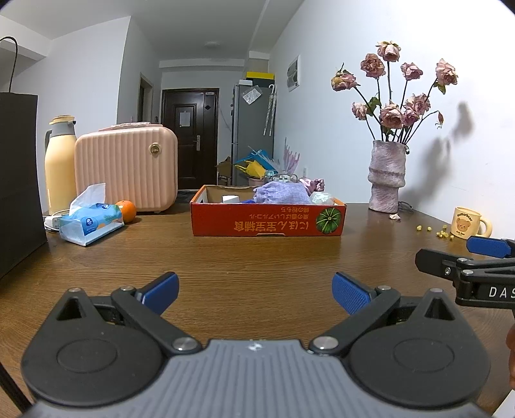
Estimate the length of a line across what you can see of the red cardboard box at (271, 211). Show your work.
True size ~ 32.1 cm
Opposite edges: (190, 210), (345, 212)
Size in pixels = sqrt((345 - 190)**2 + (212 - 210)**2) = 155 px
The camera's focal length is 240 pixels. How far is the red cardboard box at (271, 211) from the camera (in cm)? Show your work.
Depth = focal length * true size / size in pixels = 240 * 32.1 / 155 = 49.7 cm
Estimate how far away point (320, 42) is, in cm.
152.6
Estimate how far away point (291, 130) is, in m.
2.433
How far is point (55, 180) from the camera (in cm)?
52.8
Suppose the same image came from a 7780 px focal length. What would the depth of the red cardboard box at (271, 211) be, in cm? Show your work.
Depth = focal length * true size / size in pixels = 7780 * 32.1 / 155 = 1611.2 cm
